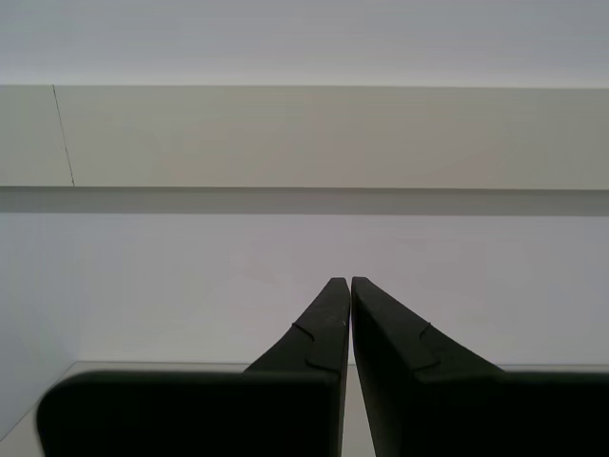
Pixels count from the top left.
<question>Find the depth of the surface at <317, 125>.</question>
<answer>16.8 in</answer>
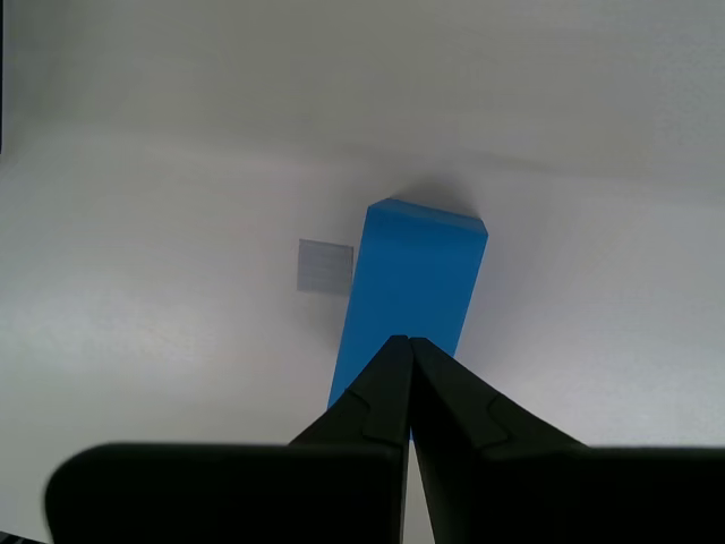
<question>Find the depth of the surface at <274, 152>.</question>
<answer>7.3 in</answer>
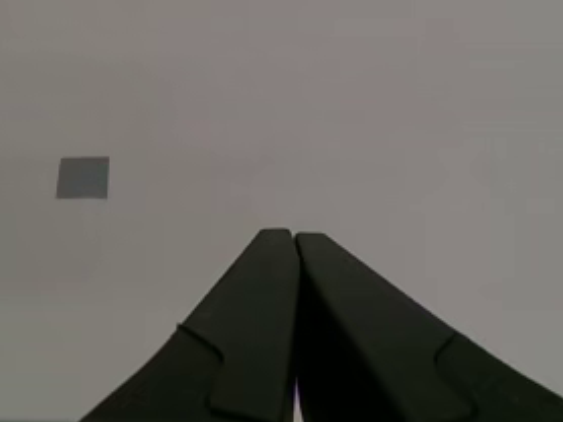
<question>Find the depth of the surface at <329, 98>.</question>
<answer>16.7 in</answer>
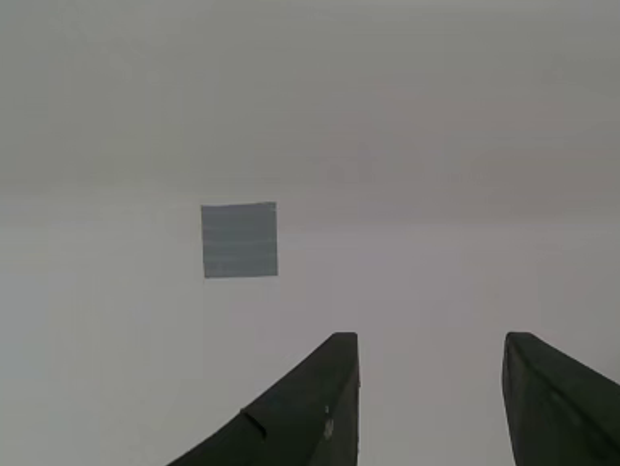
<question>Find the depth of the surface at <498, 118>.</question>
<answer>9.1 in</answer>
